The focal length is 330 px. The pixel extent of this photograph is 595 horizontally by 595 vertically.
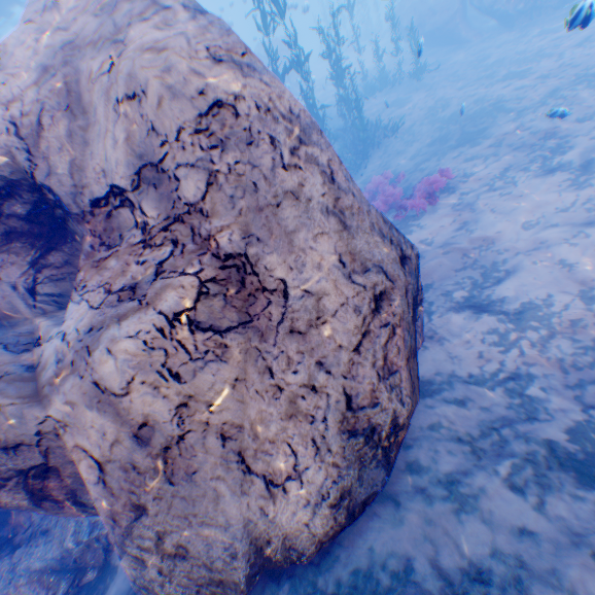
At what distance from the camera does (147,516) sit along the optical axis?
299 centimetres

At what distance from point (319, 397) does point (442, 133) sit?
1472 cm

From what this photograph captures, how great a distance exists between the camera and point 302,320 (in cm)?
301

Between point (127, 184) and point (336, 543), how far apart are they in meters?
4.21

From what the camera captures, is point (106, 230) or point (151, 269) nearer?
point (151, 269)

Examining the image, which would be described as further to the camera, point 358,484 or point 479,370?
point 479,370

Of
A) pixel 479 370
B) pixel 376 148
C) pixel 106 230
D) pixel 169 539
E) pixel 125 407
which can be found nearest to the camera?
pixel 125 407

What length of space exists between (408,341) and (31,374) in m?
3.96

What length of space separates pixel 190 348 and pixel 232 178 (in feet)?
5.29

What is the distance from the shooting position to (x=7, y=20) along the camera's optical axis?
22.8 meters

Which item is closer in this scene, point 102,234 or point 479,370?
point 102,234

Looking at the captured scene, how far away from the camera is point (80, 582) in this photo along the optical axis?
491 centimetres

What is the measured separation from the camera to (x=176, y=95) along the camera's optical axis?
2.92 m

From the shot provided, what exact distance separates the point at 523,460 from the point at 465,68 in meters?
20.9

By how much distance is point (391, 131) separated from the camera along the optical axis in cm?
1635

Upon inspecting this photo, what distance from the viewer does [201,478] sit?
2.95 m

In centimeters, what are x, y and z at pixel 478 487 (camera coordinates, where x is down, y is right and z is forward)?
(205, 194, 359)

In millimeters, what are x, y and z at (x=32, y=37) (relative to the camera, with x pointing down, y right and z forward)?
(-2952, -3024, 3696)

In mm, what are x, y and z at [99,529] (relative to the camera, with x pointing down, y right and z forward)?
(3684, -3152, 5017)

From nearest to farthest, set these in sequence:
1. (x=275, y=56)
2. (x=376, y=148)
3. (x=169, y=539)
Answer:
1. (x=169, y=539)
2. (x=275, y=56)
3. (x=376, y=148)

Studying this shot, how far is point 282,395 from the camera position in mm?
3074

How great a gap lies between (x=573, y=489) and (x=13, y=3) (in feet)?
113

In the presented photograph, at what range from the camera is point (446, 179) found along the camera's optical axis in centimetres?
1057
